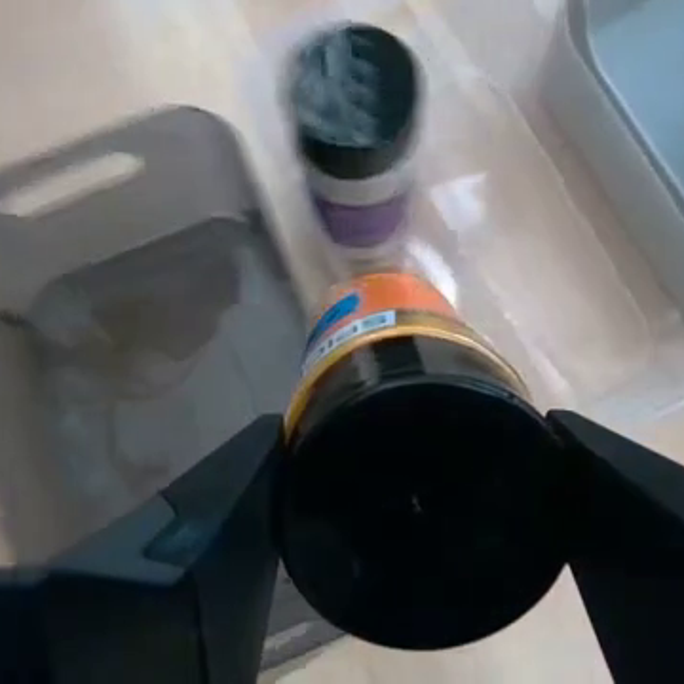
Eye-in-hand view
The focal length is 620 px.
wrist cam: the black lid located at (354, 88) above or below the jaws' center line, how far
0.063 metres up
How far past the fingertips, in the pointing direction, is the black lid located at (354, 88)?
about 0.111 metres
